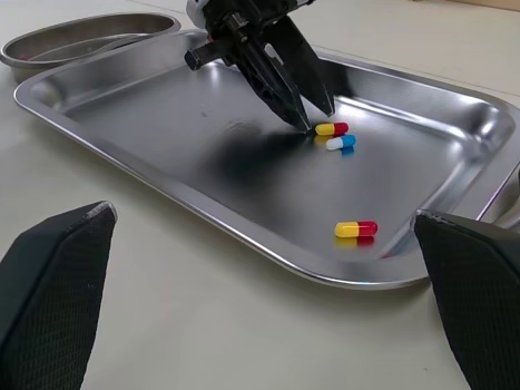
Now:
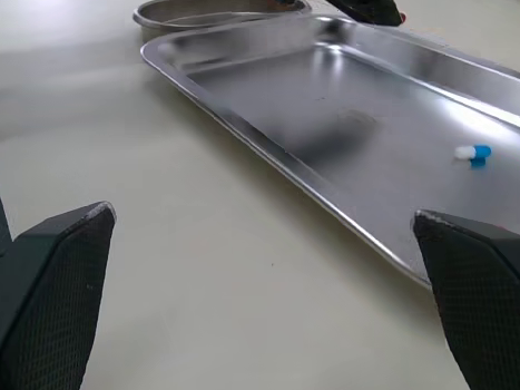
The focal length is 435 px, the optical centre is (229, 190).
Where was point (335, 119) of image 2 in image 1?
[219, 133]
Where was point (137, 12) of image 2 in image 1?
[3, 53]
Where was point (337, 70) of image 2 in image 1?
[215, 83]
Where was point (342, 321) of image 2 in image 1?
[250, 327]
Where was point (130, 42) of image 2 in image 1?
[3, 87]
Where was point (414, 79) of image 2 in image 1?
hidden
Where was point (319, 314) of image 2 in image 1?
[229, 326]
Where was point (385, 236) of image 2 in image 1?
[274, 242]
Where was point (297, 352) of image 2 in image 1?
[215, 367]
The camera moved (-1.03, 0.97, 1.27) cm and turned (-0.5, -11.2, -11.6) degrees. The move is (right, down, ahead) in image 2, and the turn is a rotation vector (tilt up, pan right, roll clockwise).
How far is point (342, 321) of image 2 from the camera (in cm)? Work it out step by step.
In image 1: (250, 327)
Lens distortion: small
Without the rotation = (250, 327) rotated by (0.5, 11.2, 11.6) degrees = (308, 336)
Disparity in x = 308 - 342 = -34 px
Pixels from centre = 308 - 229 = 79 px
Depth = (focal length × move right - pixels from centre × move ahead) / disparity = (435 × (-1.03) - 79 × 1.27) / (-34) = (-448.05 - 100.33) / (-34) = -548.38 / (-34) = 16.1 cm
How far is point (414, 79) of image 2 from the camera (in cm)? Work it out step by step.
In image 1: hidden, so can't triangulate
Estimated depth ≈ 34.5 cm
